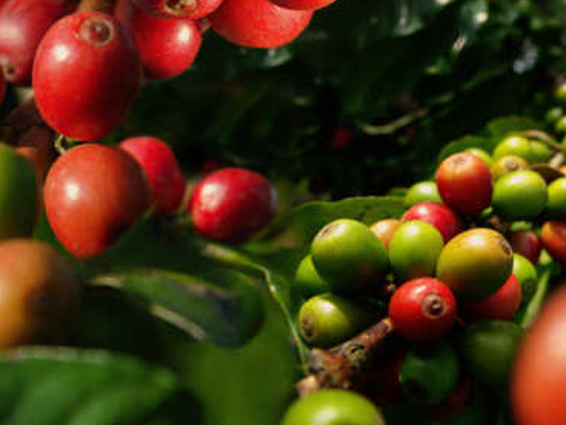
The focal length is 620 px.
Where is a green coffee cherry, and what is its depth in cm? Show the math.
Pixel: (336, 319)
Edges: (299, 325), (385, 308)
Span in the image = √((385 − 299)² + (325 − 308)²) = 88 px
True span ≈ 1.4 cm
Distance from the camera = focal length × true span ÷ span in the image = 620 × 1.4 ÷ 88 = 9.9 cm
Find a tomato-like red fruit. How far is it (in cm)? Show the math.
Pixel: (86, 76)
Edges: (79, 139), (94, 13)
Span in the image = √((94 − 79)² + (139 − 13)²) = 127 px
True span ≈ 1.8 cm
Distance from the camera = focal length × true span ÷ span in the image = 620 × 1.8 ÷ 127 = 8.8 cm
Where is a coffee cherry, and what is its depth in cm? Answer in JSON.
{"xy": [16, 296], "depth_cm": 6.3}
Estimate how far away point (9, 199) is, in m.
0.072
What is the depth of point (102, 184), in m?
0.085
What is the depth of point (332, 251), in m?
0.095
